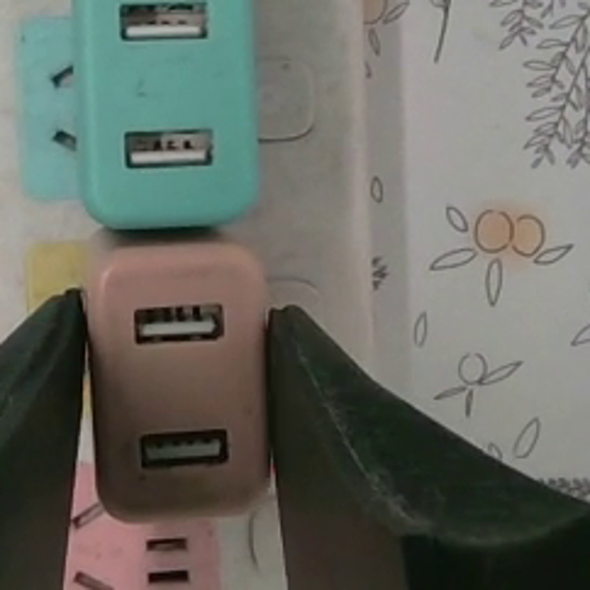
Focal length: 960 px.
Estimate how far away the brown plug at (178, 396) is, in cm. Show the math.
Physical span ≈ 3.9 cm
Endpoints: (176, 240), (180, 517)
Span in pixels = √((180 − 176)² + (517 − 240)²) = 277 px
Distance = focal length × physical span / span in pixels = 960 × 3.9 / 277 = 13.5 cm
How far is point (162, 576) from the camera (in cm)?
18.2
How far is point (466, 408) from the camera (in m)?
0.218
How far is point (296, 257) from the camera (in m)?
0.183
